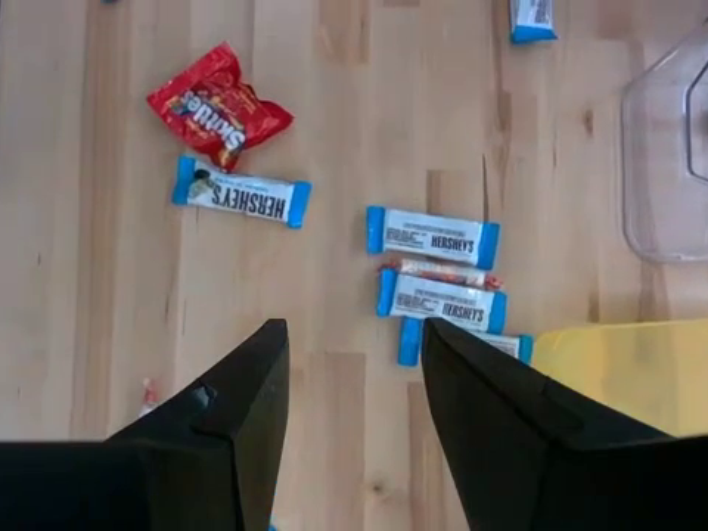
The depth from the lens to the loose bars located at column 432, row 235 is 0.347 m.
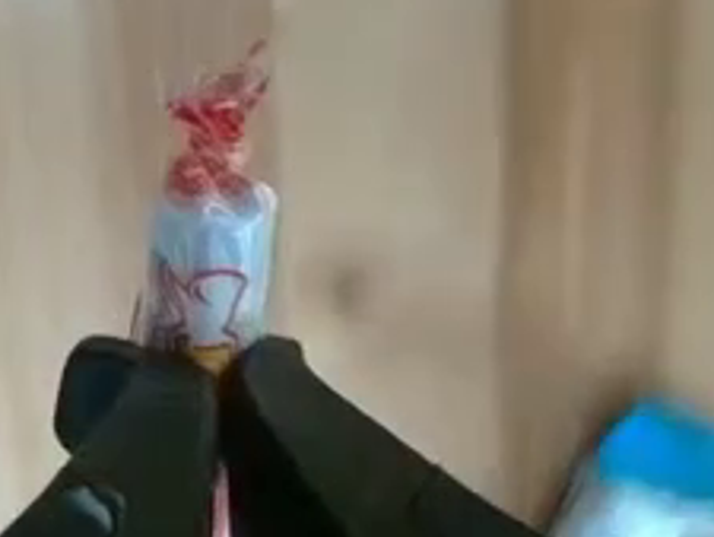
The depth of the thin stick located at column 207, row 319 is 0.101 m.
